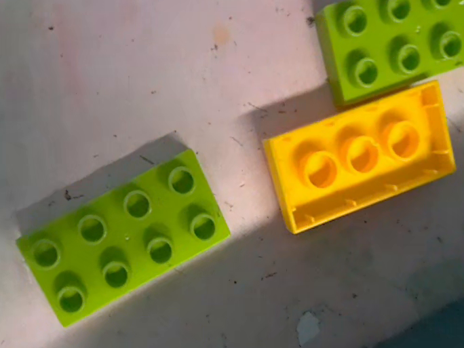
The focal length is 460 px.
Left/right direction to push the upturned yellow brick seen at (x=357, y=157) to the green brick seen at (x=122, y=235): left.
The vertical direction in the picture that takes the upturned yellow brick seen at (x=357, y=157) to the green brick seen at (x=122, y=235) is down.
